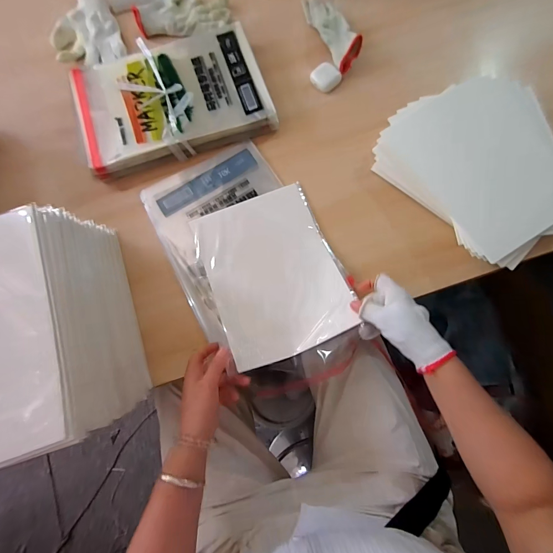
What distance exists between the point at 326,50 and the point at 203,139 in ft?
0.967

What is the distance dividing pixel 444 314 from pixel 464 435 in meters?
0.618

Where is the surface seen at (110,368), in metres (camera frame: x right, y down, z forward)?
(-0.213, 0.119, 0.413)

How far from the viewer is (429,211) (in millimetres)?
510

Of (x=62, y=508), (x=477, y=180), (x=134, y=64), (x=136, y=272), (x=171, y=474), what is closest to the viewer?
(x=171, y=474)

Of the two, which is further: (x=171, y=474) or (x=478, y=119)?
(x=478, y=119)

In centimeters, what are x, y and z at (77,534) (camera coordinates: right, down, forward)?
(-70.3, 91.3, 113.7)

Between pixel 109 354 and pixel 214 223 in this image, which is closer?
pixel 109 354

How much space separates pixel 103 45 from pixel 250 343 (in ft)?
2.156

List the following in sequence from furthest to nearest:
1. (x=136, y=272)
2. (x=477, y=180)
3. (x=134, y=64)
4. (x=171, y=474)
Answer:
(x=134, y=64)
(x=136, y=272)
(x=477, y=180)
(x=171, y=474)

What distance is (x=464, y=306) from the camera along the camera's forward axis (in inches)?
36.14

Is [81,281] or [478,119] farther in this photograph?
[478,119]

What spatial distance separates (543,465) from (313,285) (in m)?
0.327

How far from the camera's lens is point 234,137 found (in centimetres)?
57.1

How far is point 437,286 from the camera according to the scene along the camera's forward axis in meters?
0.490

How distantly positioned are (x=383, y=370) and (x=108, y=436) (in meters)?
1.145

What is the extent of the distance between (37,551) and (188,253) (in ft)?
4.540

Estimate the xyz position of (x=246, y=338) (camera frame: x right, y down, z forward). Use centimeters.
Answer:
(-4.3, 9.1, 47.0)

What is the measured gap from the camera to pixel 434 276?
0.490 m

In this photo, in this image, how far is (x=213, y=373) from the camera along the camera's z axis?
41.3cm

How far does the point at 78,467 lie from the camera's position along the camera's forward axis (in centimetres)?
119.5

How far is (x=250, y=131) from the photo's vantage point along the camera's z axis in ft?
1.889

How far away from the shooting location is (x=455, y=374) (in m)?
0.376
